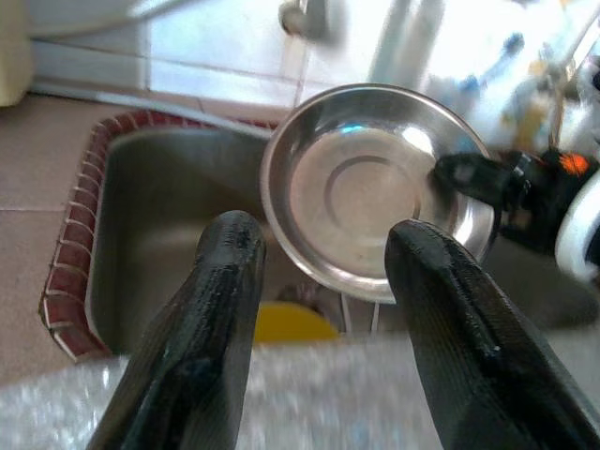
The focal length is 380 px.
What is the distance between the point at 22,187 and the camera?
245 millimetres

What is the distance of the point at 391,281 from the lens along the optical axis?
0.342 ft

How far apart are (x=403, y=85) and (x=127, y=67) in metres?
0.341

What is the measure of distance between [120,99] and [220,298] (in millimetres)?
391

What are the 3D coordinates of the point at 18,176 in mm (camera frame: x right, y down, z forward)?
(-190, -34, 253)

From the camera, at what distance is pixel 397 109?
31.0 cm

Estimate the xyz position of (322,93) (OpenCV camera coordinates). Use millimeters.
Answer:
(17, -105, 299)

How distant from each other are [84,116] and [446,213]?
336 mm

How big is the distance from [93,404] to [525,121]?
66.9cm

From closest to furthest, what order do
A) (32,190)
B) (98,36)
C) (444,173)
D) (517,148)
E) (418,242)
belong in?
(418,242) → (32,190) → (444,173) → (98,36) → (517,148)

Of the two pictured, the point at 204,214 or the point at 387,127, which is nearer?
the point at 387,127

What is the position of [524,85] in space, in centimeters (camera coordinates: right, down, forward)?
(32.2, -20.4, 54.3)

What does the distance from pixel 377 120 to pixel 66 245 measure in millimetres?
243

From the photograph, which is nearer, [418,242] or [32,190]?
[418,242]

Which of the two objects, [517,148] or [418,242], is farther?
[517,148]

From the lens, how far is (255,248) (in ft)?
0.279

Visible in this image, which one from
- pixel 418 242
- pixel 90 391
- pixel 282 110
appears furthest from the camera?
pixel 282 110

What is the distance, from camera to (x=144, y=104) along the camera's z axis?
15.48 inches

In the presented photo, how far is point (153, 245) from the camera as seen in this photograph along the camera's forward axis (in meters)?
0.420

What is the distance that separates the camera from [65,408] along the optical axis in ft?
0.353

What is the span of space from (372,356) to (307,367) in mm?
28

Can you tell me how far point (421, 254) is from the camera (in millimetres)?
83

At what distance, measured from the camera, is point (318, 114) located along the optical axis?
0.989ft
